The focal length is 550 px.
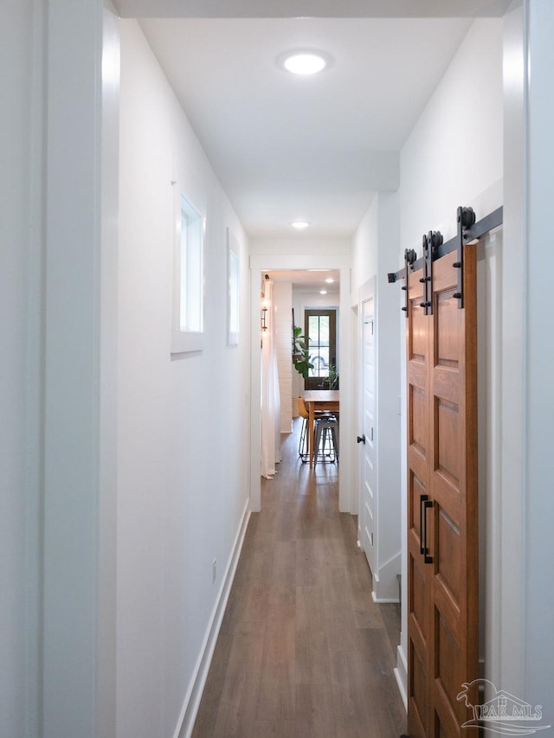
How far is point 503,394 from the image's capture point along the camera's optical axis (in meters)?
1.05

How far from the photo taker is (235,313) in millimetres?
4168

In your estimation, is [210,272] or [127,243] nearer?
[127,243]

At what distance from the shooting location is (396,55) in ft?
5.85

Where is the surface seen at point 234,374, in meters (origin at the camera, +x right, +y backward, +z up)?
(-0.32, -4.05, -0.04)

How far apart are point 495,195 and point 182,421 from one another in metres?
1.39

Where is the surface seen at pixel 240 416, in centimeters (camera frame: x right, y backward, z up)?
(-30, -445, -39)

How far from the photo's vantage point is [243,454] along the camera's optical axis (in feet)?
15.6

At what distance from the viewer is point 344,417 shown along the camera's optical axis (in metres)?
5.23

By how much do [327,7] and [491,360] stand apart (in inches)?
35.9

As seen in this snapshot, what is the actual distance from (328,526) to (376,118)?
3597 millimetres

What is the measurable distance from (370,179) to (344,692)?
8.89 ft

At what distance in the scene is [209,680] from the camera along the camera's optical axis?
261cm

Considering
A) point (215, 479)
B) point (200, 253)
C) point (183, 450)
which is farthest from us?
point (215, 479)

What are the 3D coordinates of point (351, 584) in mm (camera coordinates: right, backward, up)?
(511, -3727, -1471)

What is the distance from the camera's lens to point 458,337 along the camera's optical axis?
1.53 m

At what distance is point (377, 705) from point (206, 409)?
1564 mm

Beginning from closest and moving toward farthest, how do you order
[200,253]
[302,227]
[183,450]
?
[183,450]
[200,253]
[302,227]

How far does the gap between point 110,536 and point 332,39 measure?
1.56 meters

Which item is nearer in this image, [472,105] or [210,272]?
[472,105]

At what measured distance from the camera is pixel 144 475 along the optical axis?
5.30 feet

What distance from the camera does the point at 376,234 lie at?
140 inches

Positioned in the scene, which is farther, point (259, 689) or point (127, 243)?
point (259, 689)
